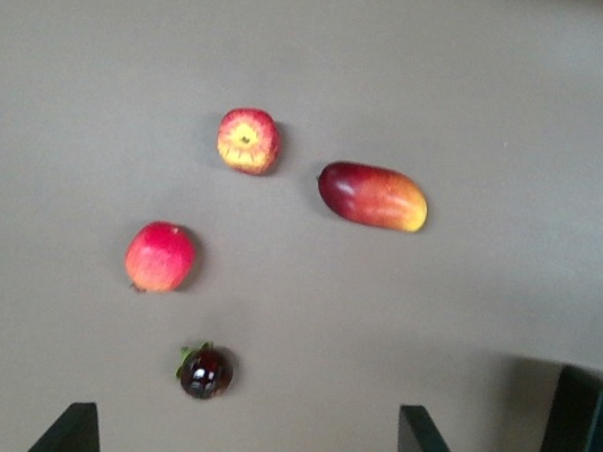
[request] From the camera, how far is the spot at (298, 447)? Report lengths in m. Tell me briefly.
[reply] The spot at (298, 447) sits 0.605 metres from the camera.
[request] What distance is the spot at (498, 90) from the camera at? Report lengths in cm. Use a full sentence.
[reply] The estimated depth of the spot at (498, 90) from the camera is 57.9 centimetres.
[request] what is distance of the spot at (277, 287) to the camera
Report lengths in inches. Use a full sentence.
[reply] The estimated depth of the spot at (277, 287) from the camera is 23.7 inches.
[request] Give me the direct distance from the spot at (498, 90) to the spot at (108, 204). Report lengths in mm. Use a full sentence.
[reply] The segment joining the spot at (498, 90) and the spot at (108, 204) has a length of 476 millimetres.
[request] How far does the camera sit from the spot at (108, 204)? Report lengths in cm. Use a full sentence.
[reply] From the viewpoint of this photo, the spot at (108, 204) is 61.7 centimetres away.
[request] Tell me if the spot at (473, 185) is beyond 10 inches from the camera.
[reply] Yes.
